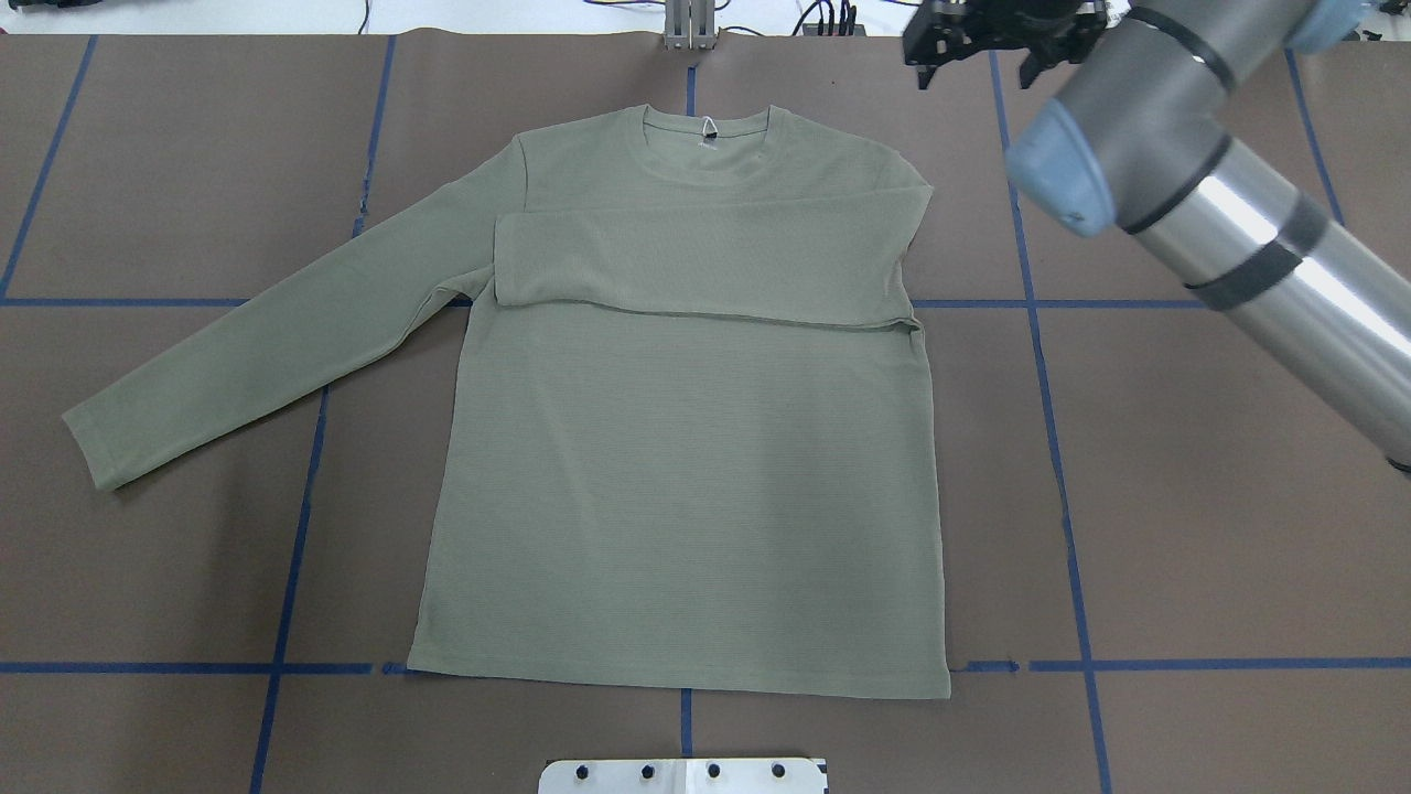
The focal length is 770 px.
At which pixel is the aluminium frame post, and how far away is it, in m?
(689, 25), 0.989 m
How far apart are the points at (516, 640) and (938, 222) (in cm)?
67.7
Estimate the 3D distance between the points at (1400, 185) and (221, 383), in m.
1.447
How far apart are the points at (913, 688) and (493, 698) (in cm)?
40.6
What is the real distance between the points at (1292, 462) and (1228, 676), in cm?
25.0
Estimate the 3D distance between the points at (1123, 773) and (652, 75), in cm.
95.7
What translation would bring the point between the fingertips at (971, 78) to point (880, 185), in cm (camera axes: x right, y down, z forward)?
-2.4, 2.4, 25.9
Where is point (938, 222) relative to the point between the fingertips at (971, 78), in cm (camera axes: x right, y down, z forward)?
4.6, 7.0, 25.4
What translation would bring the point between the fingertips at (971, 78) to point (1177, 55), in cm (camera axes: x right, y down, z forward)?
1.8, 10.0, -27.2
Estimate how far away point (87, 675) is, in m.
0.745
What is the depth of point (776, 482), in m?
0.823
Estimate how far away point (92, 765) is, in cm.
71.5
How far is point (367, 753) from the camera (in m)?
0.729
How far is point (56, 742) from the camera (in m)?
0.726
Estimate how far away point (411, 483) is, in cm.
82.1
